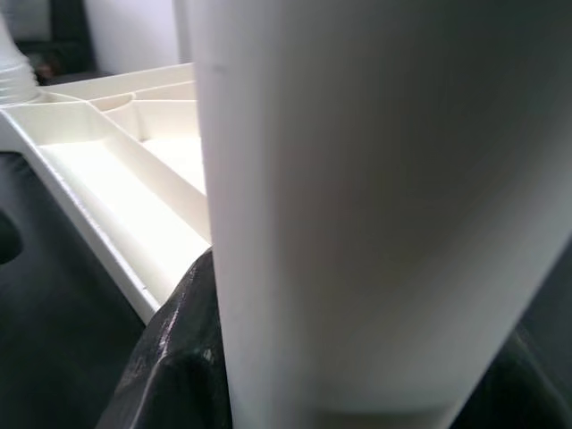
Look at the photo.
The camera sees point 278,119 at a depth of 4.5 cm.
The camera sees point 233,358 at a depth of 6.0 cm.
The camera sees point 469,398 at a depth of 6.2 cm.
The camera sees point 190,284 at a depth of 6.5 cm.
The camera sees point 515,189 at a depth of 4.7 cm.
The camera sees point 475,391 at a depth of 6.1 cm.
